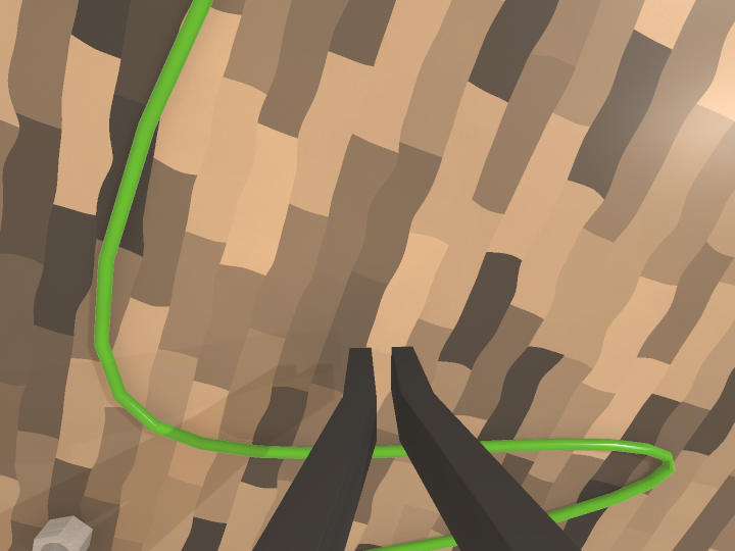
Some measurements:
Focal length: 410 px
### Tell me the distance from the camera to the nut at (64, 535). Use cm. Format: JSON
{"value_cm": 18.1}

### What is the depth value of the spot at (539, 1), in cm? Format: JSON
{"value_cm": 13.3}

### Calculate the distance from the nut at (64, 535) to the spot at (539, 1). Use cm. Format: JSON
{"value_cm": 28.2}

